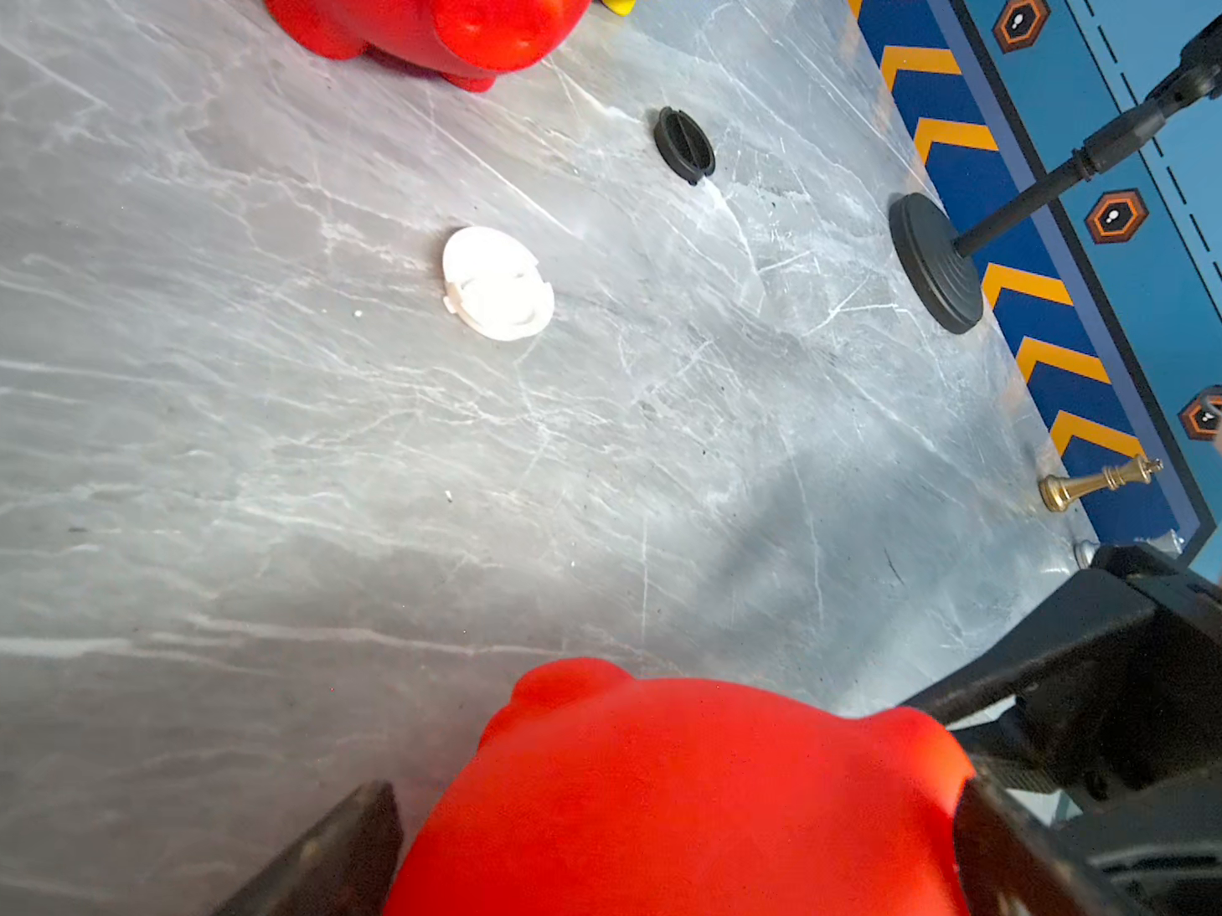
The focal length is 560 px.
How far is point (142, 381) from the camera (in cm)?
12.0
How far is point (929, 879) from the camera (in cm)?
8.5
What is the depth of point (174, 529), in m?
0.117
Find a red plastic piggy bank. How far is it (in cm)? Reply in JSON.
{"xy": [678, 839], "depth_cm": 7.5}
